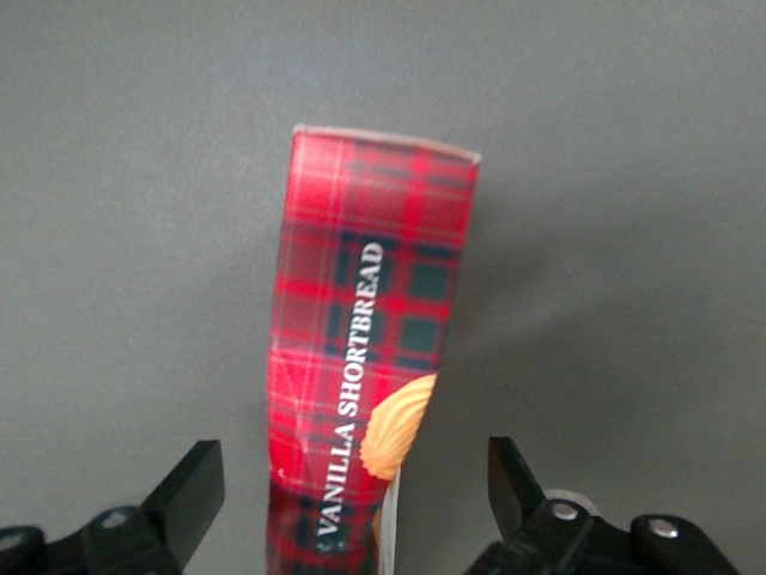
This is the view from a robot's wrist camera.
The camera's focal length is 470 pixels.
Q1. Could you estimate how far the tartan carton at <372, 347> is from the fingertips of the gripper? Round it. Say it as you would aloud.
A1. Seven centimetres

